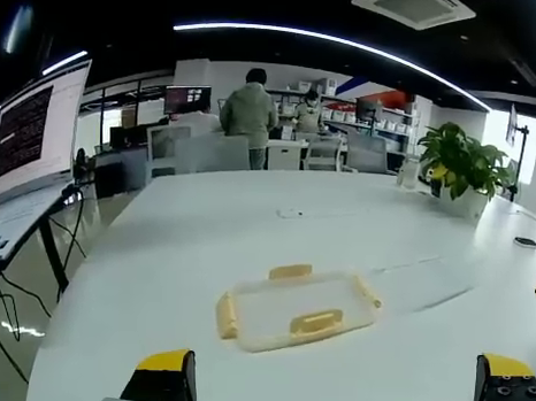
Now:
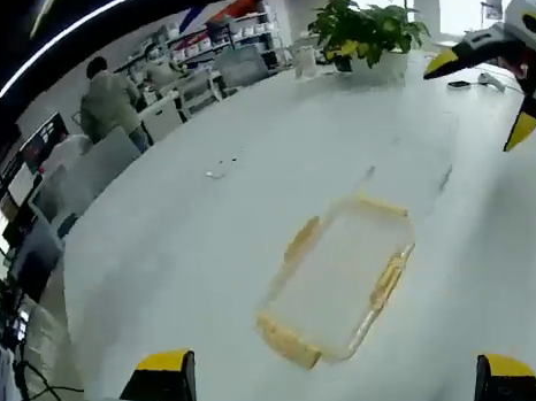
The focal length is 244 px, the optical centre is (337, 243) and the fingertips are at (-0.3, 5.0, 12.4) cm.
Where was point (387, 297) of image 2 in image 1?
[312, 340]
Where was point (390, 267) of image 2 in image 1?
[322, 315]
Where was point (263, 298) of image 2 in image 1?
[238, 287]
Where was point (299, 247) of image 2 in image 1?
[285, 277]
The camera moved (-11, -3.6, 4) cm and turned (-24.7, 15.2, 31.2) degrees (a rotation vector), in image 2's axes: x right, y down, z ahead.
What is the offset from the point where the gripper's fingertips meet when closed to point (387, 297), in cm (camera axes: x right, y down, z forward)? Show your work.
Match in image 1: (312, 340)
Lens distortion: small
Without the rotation = (312, 340) rotated by (24.7, -15.2, -31.2) degrees = (276, 252)
Disparity in x = 276 - 387 = -111 px
Pixels from centre = 276 - 337 = -61 px
Depth = (focal length * move right - pixels from centre * move ahead) / disparity = (244 * (-11) - (-61) * 4) / (-111) = (-2684 - (-244)) / (-111) = -2440 / (-111) = 22.0 cm
Right of the camera ~ 4.6 cm
Down from the camera ~ 5.0 cm
Offset = (right, down, depth) - fingertips = (4.6, 5.0, 22.0) - (-0.3, 5.0, 12.4) = (4.9, 0.0, 9.6) cm
If I closed now, would that point be between the fingertips? no
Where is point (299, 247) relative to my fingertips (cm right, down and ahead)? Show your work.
Match in image 1: (285, 277)
Lens distortion: small
Without the rotation = (285, 277) rotated by (24.7, -15.2, -31.2) degrees = (212, 217)
Disparity in x = 212 - 299 = -87 px
Pixels from centre = 212 - 337 = -125 px
Depth = (focal length * move right - pixels from centre * move ahead) / disparity = (244 * (-11) - (-125) * 4) / (-87) = (-2684 - (-500)) / (-87) = -2184 / (-87) = 25.1 cm
Right of the camera = (x - centre x) * depth / focal length = (299 - 337) * 25.1 / 244 = -3.9 cm
Down from the camera = (y - centre y) * depth / focal length = (247 - 243) * 25.1 / 244 = 0.4 cm
Offset = (right, down, depth) - fingertips = (-3.9, 0.4, 25.1) - (-0.3, 5.0, 12.4) = (-3.6, -4.6, 12.7) cm
If I closed now, would that point be between the fingertips? no
